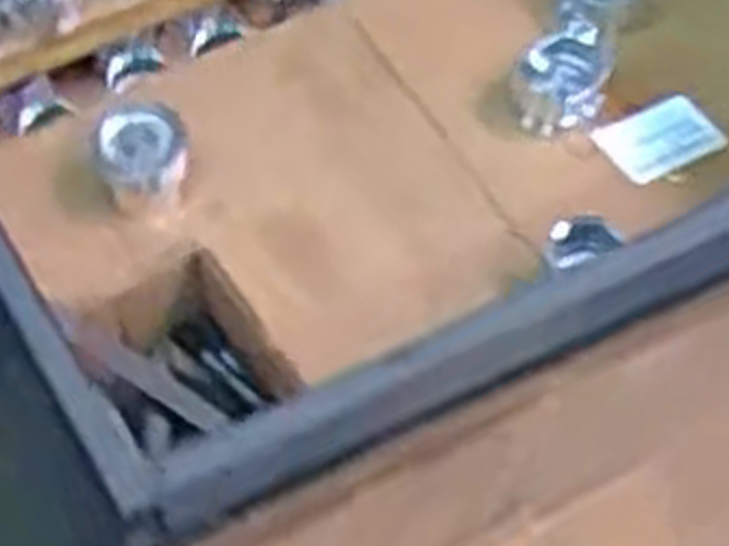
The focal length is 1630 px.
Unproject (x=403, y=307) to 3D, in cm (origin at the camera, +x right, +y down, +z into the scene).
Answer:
(2.8, 2.6, 120.0)

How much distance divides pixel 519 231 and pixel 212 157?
25.4cm

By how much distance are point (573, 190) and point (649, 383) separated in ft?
0.816

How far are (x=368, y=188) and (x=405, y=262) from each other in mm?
119

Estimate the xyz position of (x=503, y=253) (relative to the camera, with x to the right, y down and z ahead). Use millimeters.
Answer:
(104, -14, 1249)

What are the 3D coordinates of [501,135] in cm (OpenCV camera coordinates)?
(10.8, -10.9, 132.1)

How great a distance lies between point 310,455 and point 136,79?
1.882 feet

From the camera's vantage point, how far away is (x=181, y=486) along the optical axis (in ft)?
2.657

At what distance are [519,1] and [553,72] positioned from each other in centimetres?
9.1

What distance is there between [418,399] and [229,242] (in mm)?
401

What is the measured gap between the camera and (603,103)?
1.317m

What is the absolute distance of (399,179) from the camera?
131.4 centimetres

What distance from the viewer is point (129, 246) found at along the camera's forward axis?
4.104 ft

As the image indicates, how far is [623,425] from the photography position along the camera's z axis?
1084mm

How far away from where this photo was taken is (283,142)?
132.8 centimetres

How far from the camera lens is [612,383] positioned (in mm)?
1031

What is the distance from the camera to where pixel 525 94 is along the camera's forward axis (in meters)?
1.327

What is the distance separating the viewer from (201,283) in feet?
3.680
